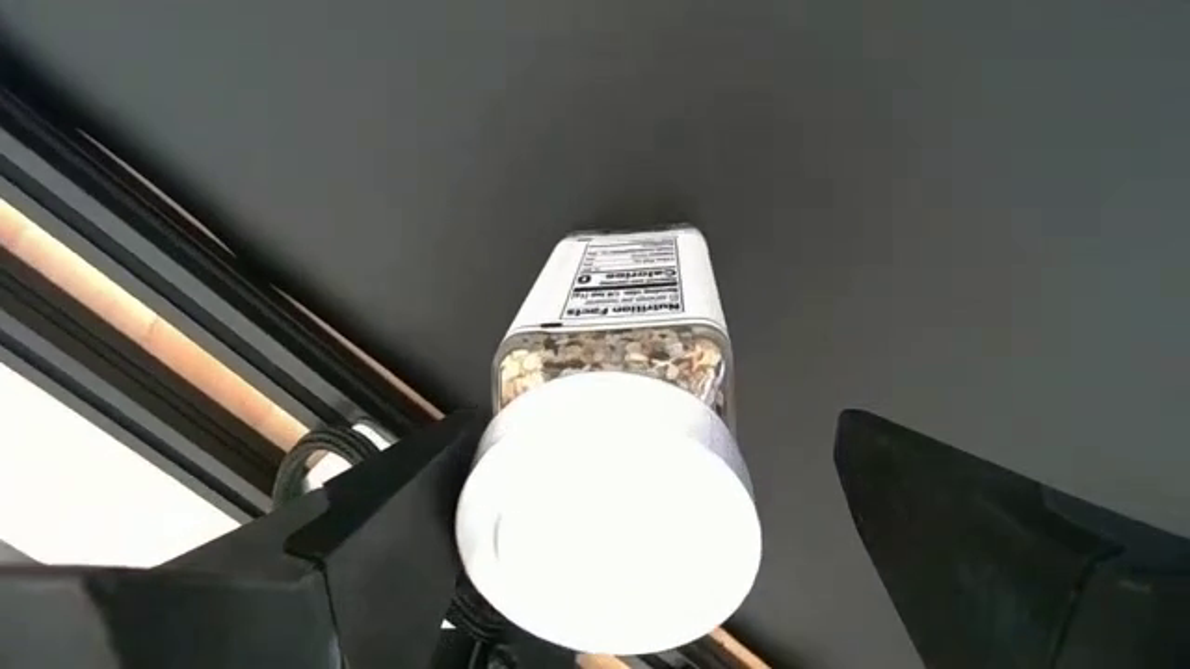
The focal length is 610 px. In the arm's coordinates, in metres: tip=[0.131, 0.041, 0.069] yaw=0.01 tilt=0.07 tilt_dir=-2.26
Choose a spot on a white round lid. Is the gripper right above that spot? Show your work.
White round lid: pixel (610, 521)
Going straight down, the gripper lands at: (655, 446)
Offset right in the image ≈ -0.007 m
Offset up in the image ≈ 0.004 m
Image right, in the arm's axes = (cos(yaw), sin(yaw)) = (cos(0.01), sin(0.01)) = (1.000, 0.010)
Image up, in the arm's axes = (-sin(yaw), cos(yaw)) = (-0.010, 1.000)
Move = offset right * image right + offset up * image up = -0.007 * (1.000, 0.010) + 0.004 * (-0.010, 1.000) = (-0.007, 0.004) m
Goal = tip + move = (0.131, 0.041) + (-0.007, 0.004) = (0.124, 0.045) m
Length of the move = sqrt((-0.007)^2 + 0.004^2) = 0.008 m
Lined up (within 0.02 m)? 0.008 < 0.02, so yes
